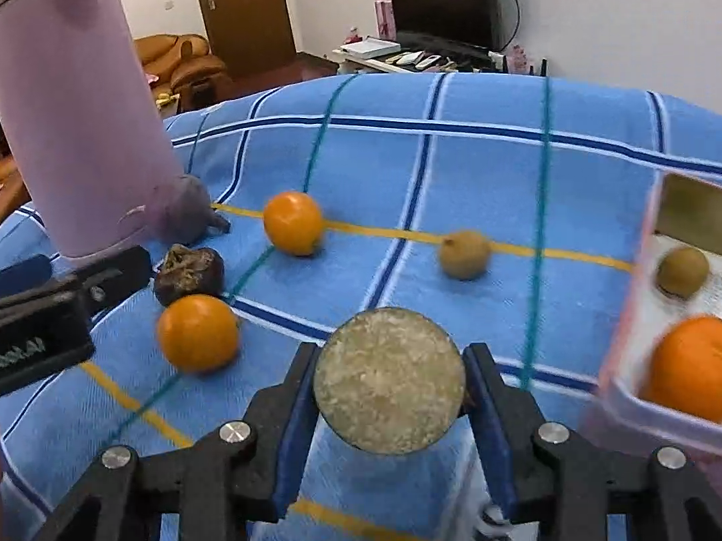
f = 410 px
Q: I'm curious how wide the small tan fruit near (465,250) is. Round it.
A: 3 centimetres
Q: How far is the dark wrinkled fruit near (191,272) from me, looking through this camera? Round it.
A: 20 centimetres
